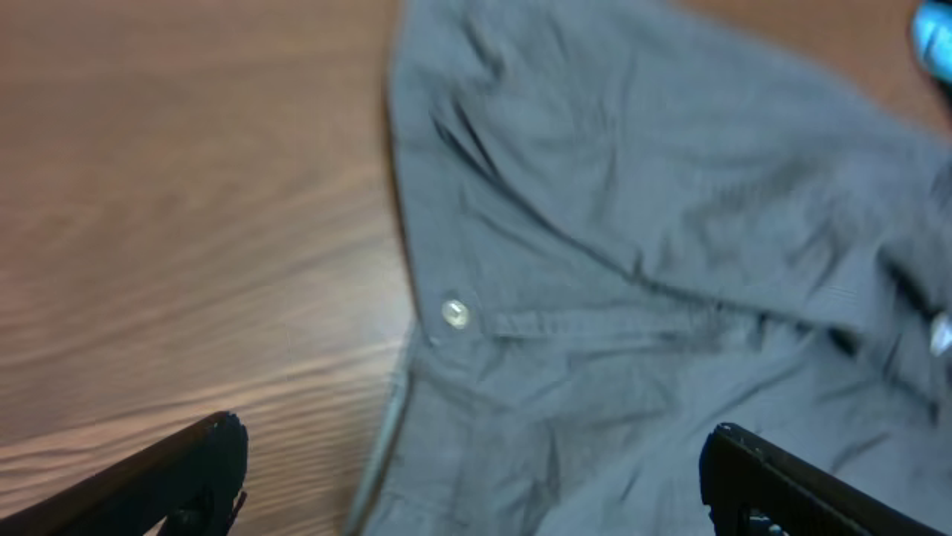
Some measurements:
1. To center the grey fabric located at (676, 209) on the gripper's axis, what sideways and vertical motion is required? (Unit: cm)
right: 15.0 and down: 4.7
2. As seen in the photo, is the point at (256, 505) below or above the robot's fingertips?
below
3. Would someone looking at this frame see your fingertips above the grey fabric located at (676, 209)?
no
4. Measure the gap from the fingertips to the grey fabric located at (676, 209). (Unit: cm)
31.9
